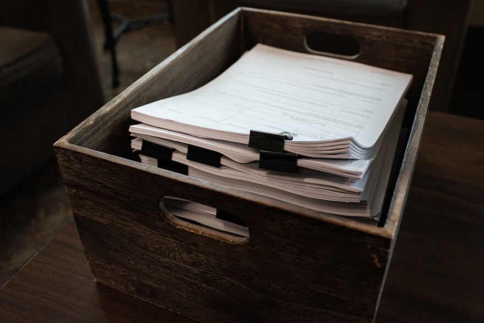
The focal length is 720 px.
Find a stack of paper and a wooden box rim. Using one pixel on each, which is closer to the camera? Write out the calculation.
Stack of paper: at (305, 121), depth ≈ 60.9 cm
Wooden box rim: at (263, 200), depth ≈ 48.0 cm
Comparison: 48.0 < 60.9
Answer: wooden box rim
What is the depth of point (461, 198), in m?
0.693
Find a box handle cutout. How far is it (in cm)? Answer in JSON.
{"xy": [203, 219], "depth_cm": 56.7}
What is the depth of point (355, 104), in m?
0.651
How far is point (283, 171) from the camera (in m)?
0.556
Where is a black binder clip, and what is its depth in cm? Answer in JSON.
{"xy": [268, 141], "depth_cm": 55.1}
